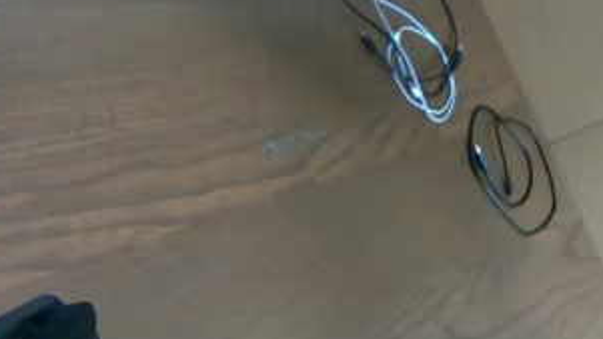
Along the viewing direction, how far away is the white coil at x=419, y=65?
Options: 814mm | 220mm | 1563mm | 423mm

814mm

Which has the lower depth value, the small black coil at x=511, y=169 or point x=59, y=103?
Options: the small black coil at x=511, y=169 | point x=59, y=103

point x=59, y=103

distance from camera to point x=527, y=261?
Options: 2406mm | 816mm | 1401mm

816mm

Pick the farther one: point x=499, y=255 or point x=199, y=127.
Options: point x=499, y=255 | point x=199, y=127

point x=499, y=255

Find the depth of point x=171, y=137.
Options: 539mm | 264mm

539mm

